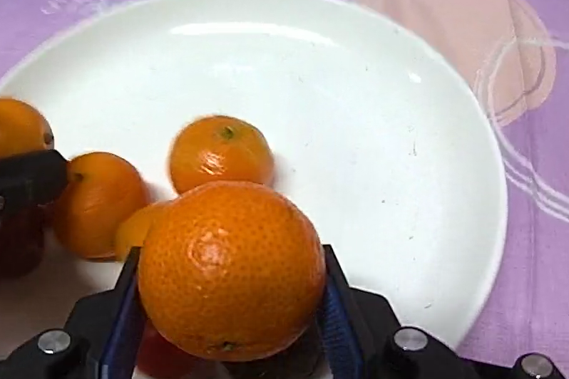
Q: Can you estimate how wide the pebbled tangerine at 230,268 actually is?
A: ~4.2 centimeters
